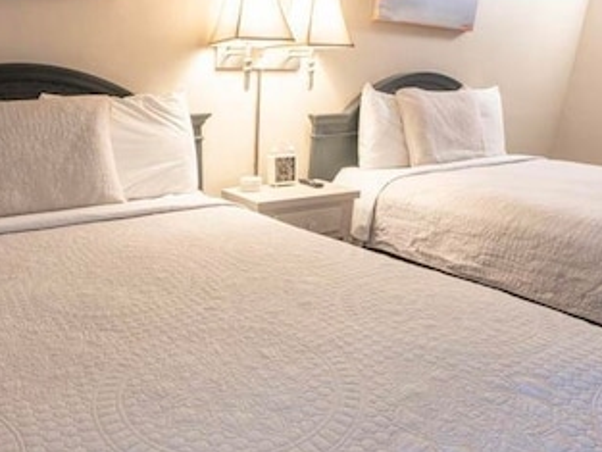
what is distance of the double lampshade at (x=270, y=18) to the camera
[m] 2.293 metres
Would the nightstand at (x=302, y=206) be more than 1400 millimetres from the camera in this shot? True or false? True
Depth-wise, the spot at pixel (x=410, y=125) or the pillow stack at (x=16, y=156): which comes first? The pillow stack at (x=16, y=156)
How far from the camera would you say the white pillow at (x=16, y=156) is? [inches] 72.8 inches
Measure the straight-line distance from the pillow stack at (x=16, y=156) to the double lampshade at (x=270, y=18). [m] 1.129 metres
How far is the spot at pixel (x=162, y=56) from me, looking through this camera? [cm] 239.9 centimetres
